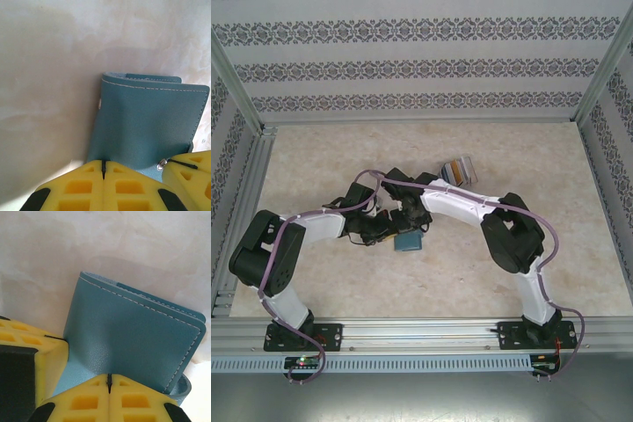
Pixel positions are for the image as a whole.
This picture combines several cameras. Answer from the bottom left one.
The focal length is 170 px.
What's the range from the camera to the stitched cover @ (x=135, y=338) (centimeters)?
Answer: It's 8.8 centimetres away.
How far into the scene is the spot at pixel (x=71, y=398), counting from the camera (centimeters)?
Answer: The depth is 6.8 centimetres.
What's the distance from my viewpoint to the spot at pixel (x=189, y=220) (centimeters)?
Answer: Close to 9.4 centimetres.
